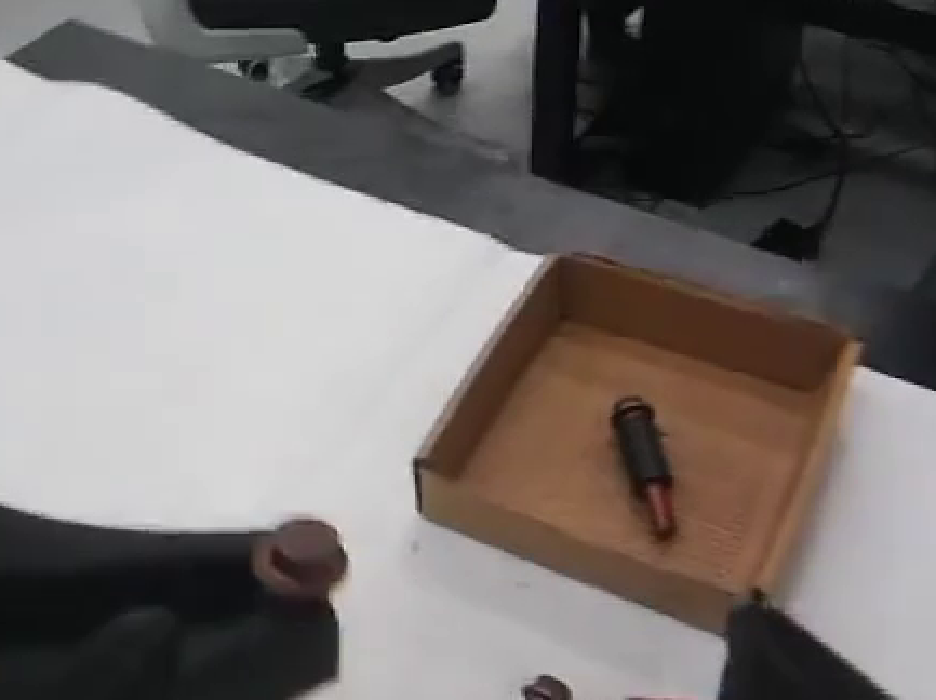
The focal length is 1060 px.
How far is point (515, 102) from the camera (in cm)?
195.5
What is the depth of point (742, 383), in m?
0.527
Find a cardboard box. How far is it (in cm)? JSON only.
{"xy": [515, 467], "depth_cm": 49.2}
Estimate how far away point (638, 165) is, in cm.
176.8
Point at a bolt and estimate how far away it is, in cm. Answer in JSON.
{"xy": [545, 694], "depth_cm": 40.1}
